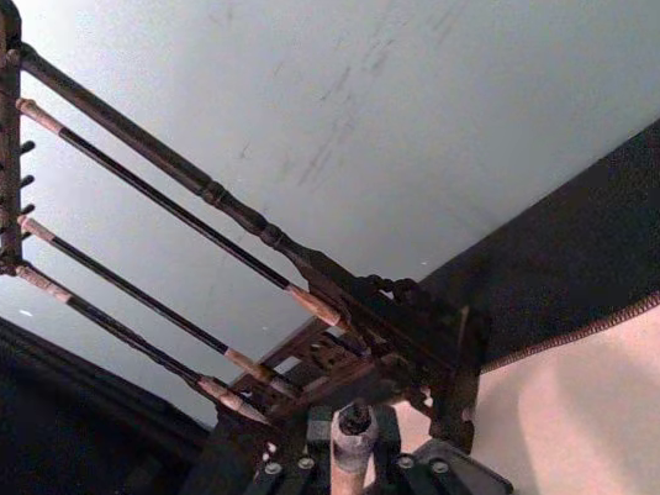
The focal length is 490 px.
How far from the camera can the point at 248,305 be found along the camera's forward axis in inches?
26.25

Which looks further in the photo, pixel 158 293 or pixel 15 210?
pixel 158 293

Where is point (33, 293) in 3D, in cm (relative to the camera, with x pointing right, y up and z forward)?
(-55.4, -8.6, 89.9)

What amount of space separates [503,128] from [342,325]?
0.635 feet

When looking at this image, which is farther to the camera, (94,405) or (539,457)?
(94,405)

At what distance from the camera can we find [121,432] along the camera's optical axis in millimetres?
1046

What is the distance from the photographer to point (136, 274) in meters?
0.713

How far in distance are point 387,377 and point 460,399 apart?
51 millimetres

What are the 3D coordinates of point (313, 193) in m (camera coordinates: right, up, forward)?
(-0.016, 0.053, 0.477)

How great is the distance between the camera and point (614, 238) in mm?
281

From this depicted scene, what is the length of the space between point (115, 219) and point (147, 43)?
0.910 ft

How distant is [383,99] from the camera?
15.00 inches

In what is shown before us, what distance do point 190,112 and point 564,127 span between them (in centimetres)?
31.9

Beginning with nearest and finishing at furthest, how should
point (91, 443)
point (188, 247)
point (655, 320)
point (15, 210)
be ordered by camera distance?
1. point (655, 320)
2. point (15, 210)
3. point (188, 247)
4. point (91, 443)

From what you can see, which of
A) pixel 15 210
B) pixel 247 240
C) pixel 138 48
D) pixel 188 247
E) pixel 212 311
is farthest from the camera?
pixel 212 311

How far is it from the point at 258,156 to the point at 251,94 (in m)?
0.065

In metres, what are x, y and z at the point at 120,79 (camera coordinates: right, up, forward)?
(-0.195, 0.156, 0.456)

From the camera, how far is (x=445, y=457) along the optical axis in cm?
22.0

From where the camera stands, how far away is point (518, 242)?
0.373m

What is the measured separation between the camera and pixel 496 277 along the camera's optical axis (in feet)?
1.220

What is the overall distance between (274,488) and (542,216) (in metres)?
0.309

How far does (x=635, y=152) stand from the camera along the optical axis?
31.1 cm

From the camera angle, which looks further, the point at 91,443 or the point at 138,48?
the point at 91,443
